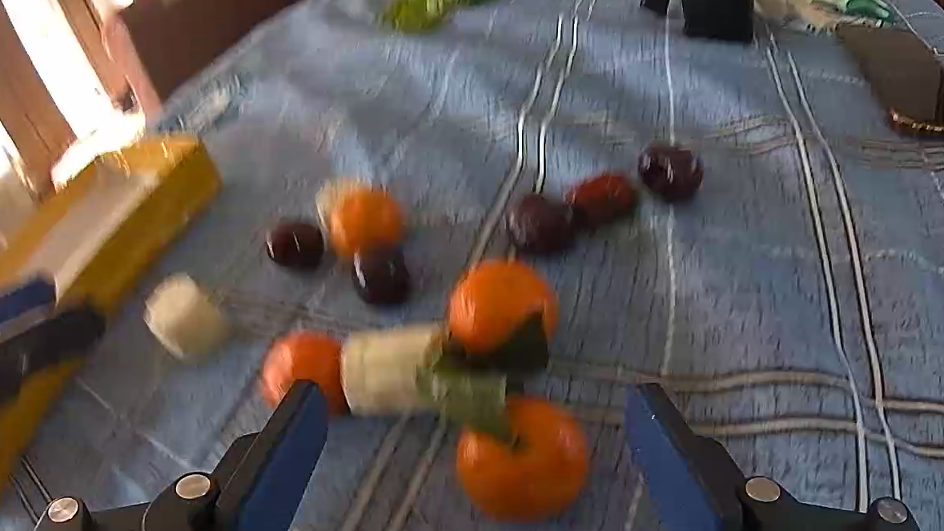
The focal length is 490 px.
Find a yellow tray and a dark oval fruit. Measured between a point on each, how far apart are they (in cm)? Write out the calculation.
Yellow tray: at (106, 200), depth ≈ 37.3 cm
Dark oval fruit: at (297, 243), depth ≈ 22.7 cm
Difference across the image ≈ 27.3 cm
Depth difference = 37.3 − 22.7 = 14.6 cm
Straight-line distance = √(difference across the image² + depth difference²) = √(27.3² + 14.6²) = 31.0 cm
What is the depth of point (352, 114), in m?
0.338
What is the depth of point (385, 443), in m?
0.163
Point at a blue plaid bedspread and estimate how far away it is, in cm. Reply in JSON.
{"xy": [880, 312], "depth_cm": 13.7}
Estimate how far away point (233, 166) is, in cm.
34.6
